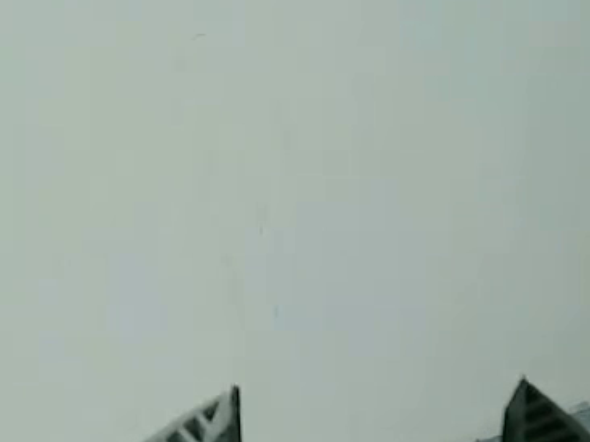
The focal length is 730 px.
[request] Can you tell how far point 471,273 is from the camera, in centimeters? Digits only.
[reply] 47.9
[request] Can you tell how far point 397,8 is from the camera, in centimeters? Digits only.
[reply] 45.8
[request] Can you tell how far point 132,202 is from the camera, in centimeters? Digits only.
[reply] 45.2
